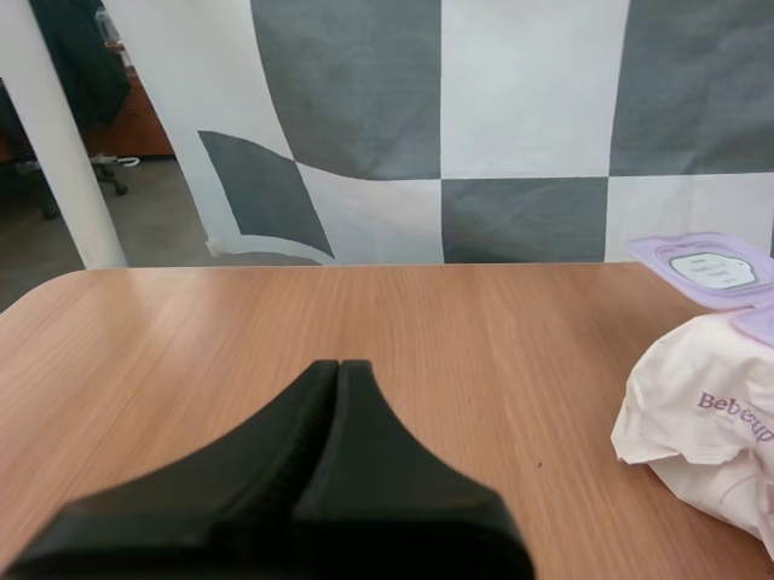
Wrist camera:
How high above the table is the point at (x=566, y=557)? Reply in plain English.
Measured up from the table, the point at (x=566, y=557) is at 0.0 inches.
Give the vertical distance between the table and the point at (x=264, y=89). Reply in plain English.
Measured up from the table, the point at (x=264, y=89) is at 6.1 inches.
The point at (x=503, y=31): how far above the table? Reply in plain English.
Measured up from the table, the point at (x=503, y=31) is at 7.6 inches.
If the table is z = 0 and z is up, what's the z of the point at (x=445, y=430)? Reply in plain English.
Measured up from the table, the point at (x=445, y=430) is at 0.0 inches.
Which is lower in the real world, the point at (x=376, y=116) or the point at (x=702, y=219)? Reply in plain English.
Of the point at (x=376, y=116) and the point at (x=702, y=219), the point at (x=702, y=219) is lower.
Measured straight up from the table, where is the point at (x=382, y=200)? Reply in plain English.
Relative to the table, the height of the point at (x=382, y=200) is 2.2 inches.
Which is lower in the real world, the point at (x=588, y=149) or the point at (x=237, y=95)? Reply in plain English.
Of the point at (x=588, y=149) and the point at (x=237, y=95), the point at (x=588, y=149) is lower.
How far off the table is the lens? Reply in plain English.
The camera is 8.8 inches above the table.
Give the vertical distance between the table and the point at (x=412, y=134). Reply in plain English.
The point at (x=412, y=134) is 4.5 inches above the table.
